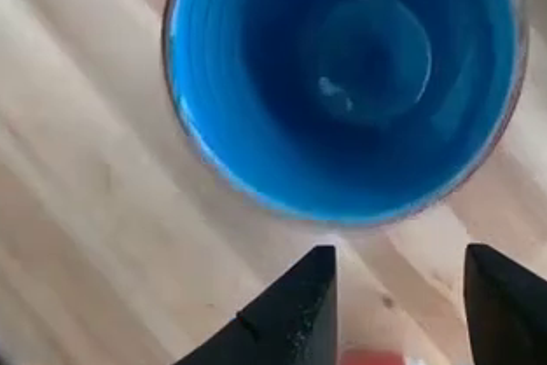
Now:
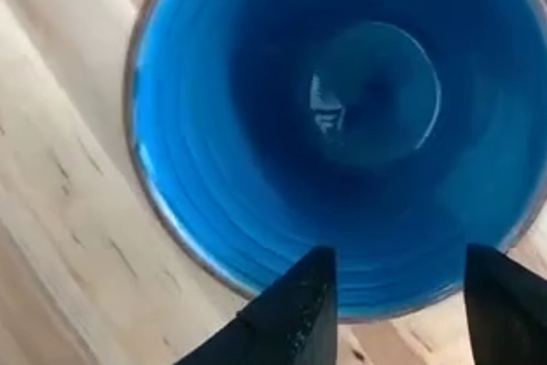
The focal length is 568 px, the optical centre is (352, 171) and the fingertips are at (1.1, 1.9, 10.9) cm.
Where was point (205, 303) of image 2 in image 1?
[242, 267]
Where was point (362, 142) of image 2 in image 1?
[368, 102]
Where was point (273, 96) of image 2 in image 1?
[285, 70]
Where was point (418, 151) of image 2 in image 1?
[417, 103]
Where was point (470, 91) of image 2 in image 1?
[453, 45]
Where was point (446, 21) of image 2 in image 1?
out of view
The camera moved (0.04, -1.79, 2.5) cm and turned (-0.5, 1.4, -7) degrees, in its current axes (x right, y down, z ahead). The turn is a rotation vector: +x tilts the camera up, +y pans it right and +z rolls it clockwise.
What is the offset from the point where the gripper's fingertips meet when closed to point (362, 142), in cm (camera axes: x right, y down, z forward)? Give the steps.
Same point in image 1: (368, 102)
Lens distortion: small
Without the rotation = (368, 102) rotated by (0.5, -1.4, 7) degrees = (363, 99)
Disparity in y = 99 - 142 = -43 px
Pixels from centre = 99 - 171 = -72 px
Depth = (focal length · move down - pixels from centre · move ahead) / disparity = (568 · (-1.79) - (-72) · 2.5) / (-43) = (-1016.72 - (-180)) / (-43) = -836.72 / (-43) = 19.5 cm
Right of the camera = (x - centre x) · depth / focal length = (362 - 352) · 19.5 / 568 = 0.3 cm
Down from the camera = (y - centre y) · depth / focal length = (142 - 171) · 19.5 / 568 = -1.0 cm
From the fingertips = (right, down, depth) - fingertips = (0.3, -1.0, 19.5) - (1.1, 1.9, 10.9) = (-0.8, -2.9, 8.6) cm
If I closed now, would that point be between the fingertips? no
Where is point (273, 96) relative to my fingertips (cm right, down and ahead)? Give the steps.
Same point in image 1: (285, 70)
Lens distortion: small
Without the rotation = (285, 70) rotated by (0.5, -1.4, 7) degrees = (284, 56)
Disparity in y = 56 - 96 = -40 px
Pixels from centre = 56 - 171 = -115 px
Depth = (focal length · move down - pixels from centre · move ahead) / disparity = (568 · (-1.79) - (-115) · 2.5) / (-40) = (-1016.72 - (-287.5)) / (-40) = -729.22 / (-40) = 18.2 cm
Right of the camera = (x - centre x) · depth / focal length = (273 - 352) · 18.2 / 568 = -2.5 cm
Down from the camera = (y - centre y) · depth / focal length = (96 - 171) · 18.2 / 568 = -2.4 cm
From the fingertips = (right, down, depth) - fingertips = (-2.5, -2.4, 18.2) - (1.1, 1.9, 10.9) = (-3.6, -4.3, 7.3) cm
If I closed now, would that point be between the fingertips? no
